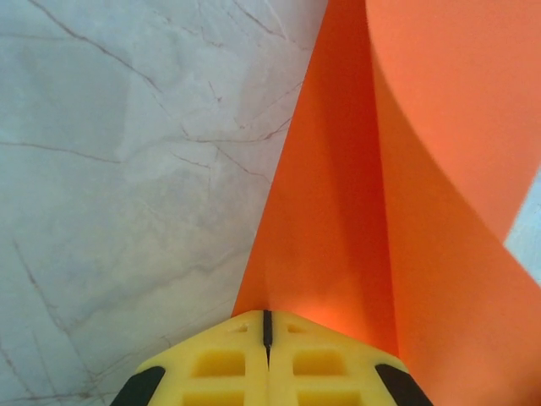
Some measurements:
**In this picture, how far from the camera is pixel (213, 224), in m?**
0.078 m

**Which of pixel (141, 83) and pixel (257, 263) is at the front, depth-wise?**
pixel (141, 83)

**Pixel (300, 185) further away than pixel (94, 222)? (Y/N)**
Y

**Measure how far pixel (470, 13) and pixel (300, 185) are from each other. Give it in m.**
0.078 m

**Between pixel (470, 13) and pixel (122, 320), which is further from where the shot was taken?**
pixel (470, 13)

